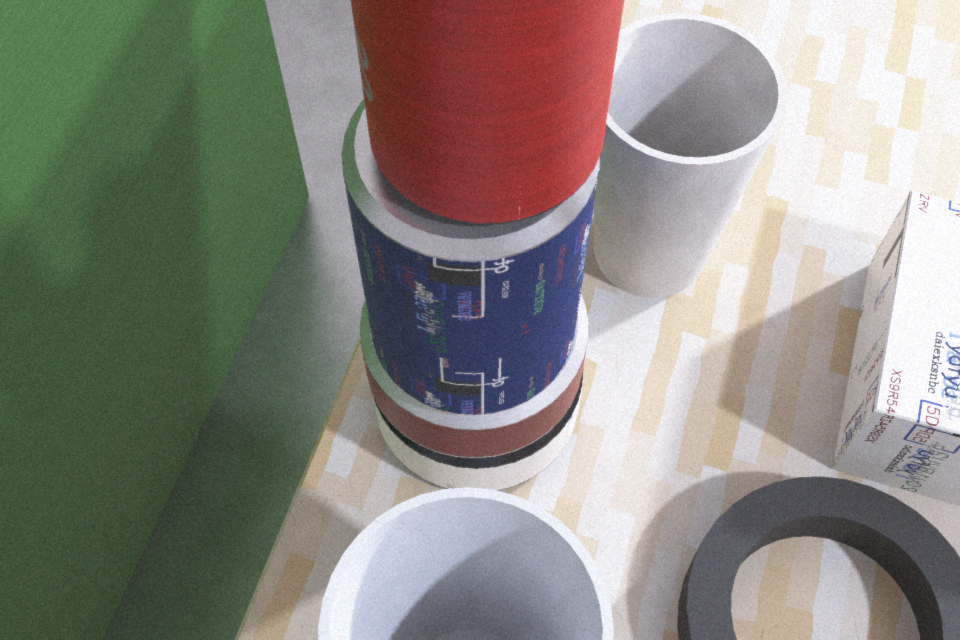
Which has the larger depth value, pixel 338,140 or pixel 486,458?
pixel 338,140

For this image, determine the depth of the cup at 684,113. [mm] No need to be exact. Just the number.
480

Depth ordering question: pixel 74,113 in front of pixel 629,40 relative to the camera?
no

